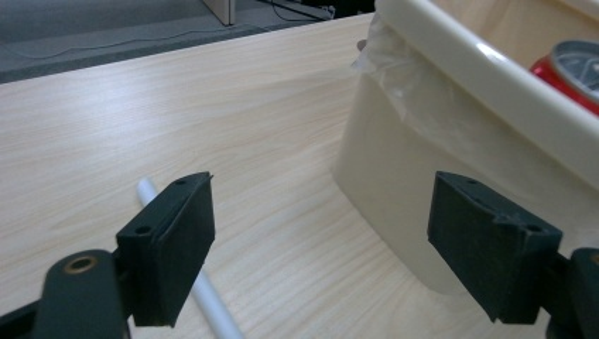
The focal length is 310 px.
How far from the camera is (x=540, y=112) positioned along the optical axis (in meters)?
0.111

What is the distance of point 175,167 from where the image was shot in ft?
0.800

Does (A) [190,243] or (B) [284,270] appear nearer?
(A) [190,243]

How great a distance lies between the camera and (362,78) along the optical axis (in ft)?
0.620

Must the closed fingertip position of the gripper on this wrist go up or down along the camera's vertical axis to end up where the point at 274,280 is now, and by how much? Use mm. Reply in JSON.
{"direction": "down", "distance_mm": 66}

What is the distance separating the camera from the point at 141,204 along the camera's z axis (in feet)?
0.722

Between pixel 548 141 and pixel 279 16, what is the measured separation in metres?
1.831

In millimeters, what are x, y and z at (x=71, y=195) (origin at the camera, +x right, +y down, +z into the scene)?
(-161, 18, 215)

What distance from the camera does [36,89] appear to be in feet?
0.893

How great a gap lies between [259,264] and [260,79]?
0.666ft

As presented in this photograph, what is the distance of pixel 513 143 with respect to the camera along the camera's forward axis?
0.124 metres

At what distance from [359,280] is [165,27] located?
1668 millimetres

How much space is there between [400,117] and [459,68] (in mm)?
40

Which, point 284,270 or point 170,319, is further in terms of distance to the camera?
point 284,270

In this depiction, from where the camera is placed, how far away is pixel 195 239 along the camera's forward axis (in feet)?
0.271

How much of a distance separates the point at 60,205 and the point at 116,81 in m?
0.140

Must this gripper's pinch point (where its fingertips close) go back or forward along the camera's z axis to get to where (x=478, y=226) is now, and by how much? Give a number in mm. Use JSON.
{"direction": "back", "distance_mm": 37}

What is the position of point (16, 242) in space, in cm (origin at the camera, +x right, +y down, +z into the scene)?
(-17.8, 4.5, 19.1)

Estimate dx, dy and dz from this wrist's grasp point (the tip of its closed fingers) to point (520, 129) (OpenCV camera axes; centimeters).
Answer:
(7.6, -2.3, 0.4)

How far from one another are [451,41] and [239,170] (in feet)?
0.580

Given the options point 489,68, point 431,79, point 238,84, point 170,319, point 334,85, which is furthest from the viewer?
point 334,85

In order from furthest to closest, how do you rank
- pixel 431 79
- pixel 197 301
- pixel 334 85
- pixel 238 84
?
1. pixel 334 85
2. pixel 238 84
3. pixel 197 301
4. pixel 431 79

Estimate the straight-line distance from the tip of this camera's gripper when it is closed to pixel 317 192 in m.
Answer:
0.138

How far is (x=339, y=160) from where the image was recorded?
243 millimetres

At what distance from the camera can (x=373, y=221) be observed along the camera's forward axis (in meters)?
0.234

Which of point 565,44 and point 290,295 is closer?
point 565,44

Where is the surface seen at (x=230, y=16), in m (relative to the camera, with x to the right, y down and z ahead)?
(-0.356, -0.798, 1.584)
